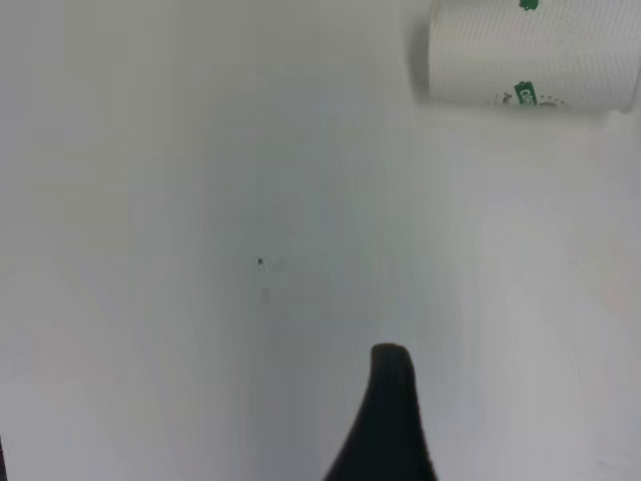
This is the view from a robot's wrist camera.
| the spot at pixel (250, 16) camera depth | 17.4 in |
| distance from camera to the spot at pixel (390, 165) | 16.7 in |
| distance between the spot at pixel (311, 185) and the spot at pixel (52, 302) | 8.1 in |
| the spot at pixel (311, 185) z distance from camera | 16.9 in |
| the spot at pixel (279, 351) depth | 16.8 in |
